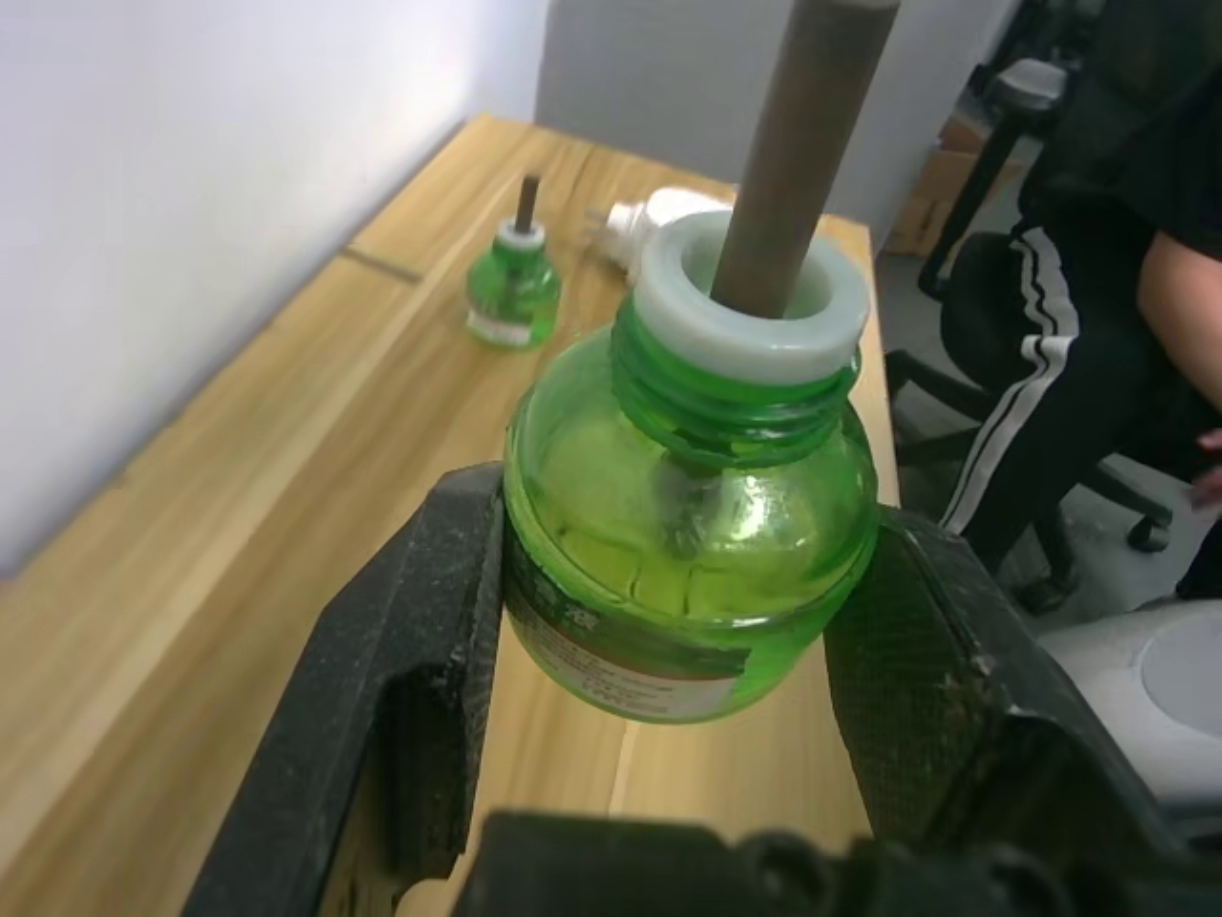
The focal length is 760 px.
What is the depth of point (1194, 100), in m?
0.81
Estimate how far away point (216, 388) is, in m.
0.32
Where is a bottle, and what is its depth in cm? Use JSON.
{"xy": [694, 482], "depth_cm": 7.4}
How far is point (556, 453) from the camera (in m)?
0.08
